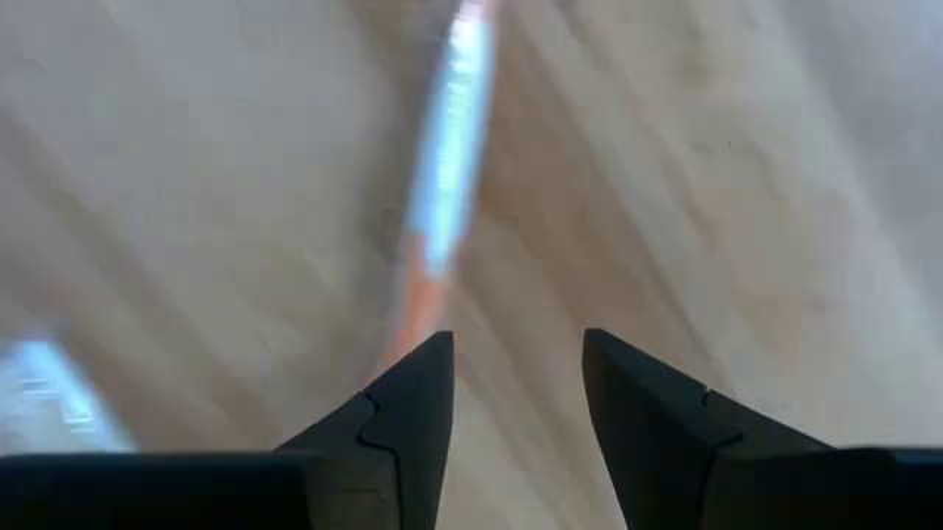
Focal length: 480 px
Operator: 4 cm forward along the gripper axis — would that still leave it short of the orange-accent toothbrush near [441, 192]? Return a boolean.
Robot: False
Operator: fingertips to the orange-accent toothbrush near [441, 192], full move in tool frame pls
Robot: Left by 0.021 m, up by 0.030 m, forward by 0.027 m.
